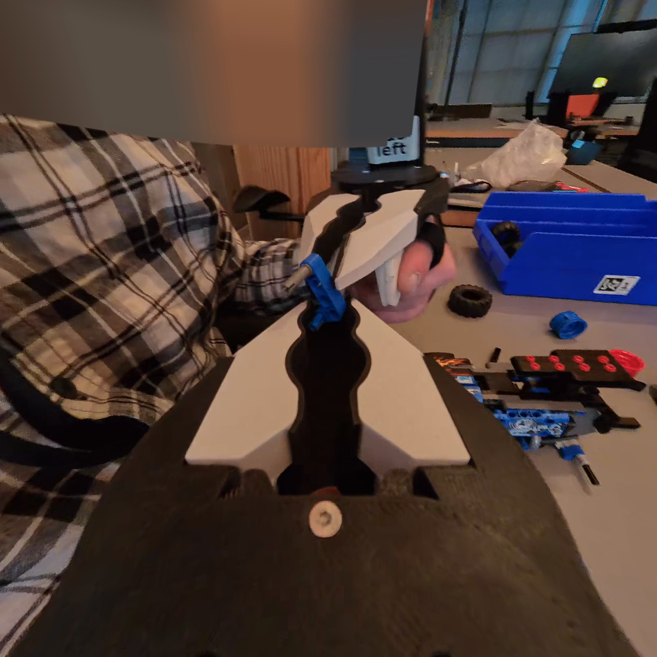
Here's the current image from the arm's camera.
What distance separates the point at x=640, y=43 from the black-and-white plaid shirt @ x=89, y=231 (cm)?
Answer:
699.6
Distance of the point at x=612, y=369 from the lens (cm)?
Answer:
19.5
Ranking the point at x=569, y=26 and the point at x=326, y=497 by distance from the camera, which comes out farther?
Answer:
point at x=569, y=26
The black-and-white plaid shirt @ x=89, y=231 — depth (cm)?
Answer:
14.3
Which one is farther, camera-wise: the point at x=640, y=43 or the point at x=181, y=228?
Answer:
point at x=640, y=43
